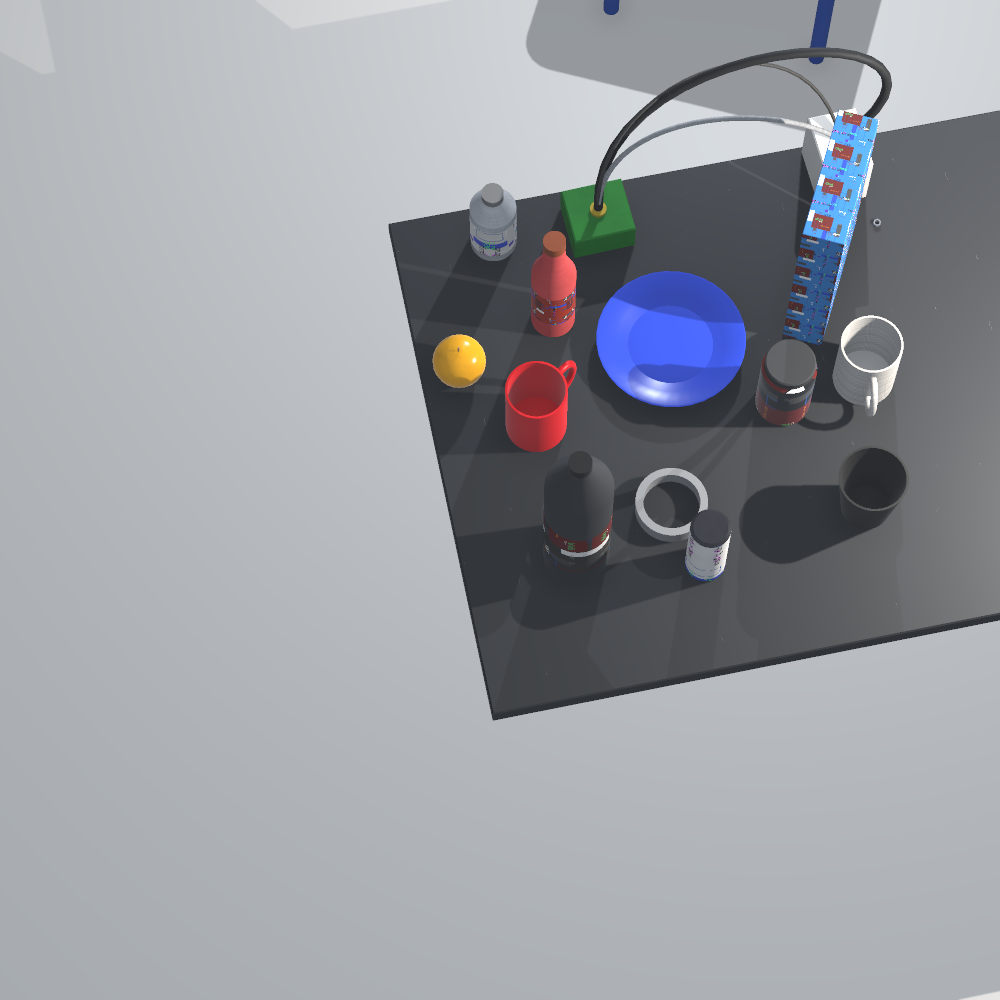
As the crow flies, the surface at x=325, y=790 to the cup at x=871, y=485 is 1.24 metres.
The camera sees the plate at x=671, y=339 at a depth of 3.95 metres.
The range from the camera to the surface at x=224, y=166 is 5.12 metres.
